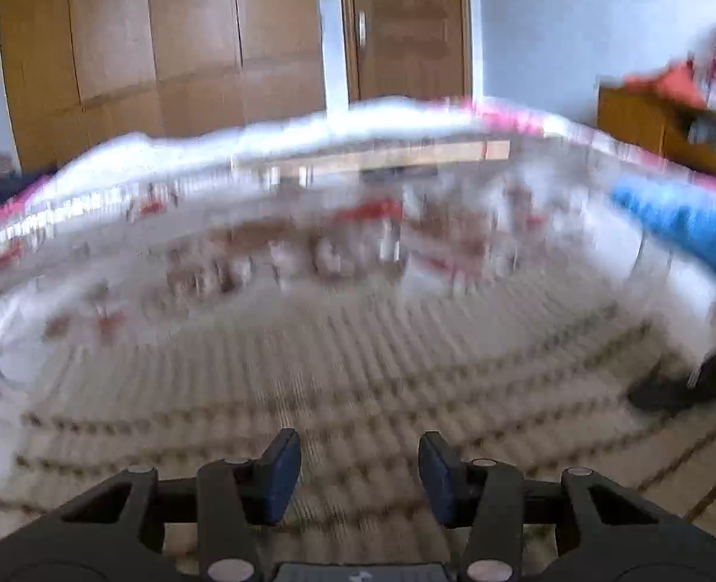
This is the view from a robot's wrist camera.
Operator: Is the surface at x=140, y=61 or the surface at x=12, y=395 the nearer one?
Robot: The surface at x=12, y=395.
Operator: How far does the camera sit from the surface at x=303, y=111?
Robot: 7.1 feet.
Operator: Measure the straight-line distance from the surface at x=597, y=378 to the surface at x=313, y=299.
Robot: 0.6 feet.
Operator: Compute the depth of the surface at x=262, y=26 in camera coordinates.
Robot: 6.2 feet.
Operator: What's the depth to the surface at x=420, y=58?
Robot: 8.8 feet.
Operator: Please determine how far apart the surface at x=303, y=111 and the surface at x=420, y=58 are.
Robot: 3.5 feet.
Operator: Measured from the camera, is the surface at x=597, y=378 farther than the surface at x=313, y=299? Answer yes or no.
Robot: No.
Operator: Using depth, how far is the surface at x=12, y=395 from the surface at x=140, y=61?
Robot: 6.9 feet.
